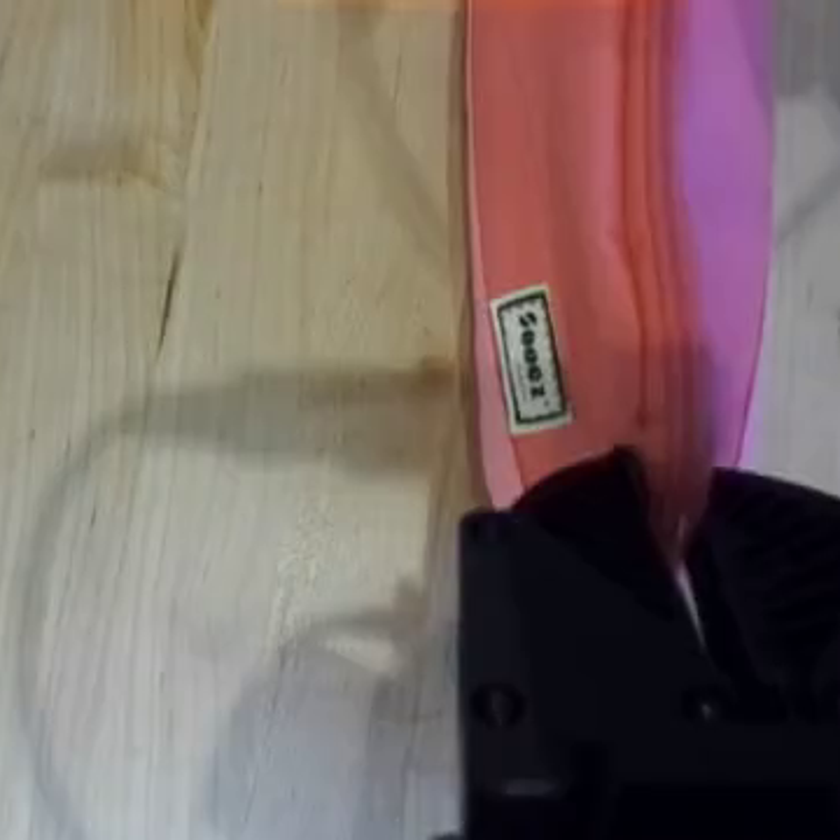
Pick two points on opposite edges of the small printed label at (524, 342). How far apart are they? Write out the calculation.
True size ≈ 3.6 cm
Edge pixels: (515, 292), (541, 428)
Size in pixels = √((541 − 515)² + (428 − 292)²) = 138 px
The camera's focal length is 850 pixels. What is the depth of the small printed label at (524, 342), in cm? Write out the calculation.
Depth = focal length × true size / size in pixels = 850 × 3.6 / 138 = 22.2 cm
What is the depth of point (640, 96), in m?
0.188
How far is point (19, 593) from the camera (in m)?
0.251
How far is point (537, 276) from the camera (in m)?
0.216
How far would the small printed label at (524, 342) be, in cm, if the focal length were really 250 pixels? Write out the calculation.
Depth = focal length × true size / size in pixels = 250 × 3.6 / 138 = 6.5 cm
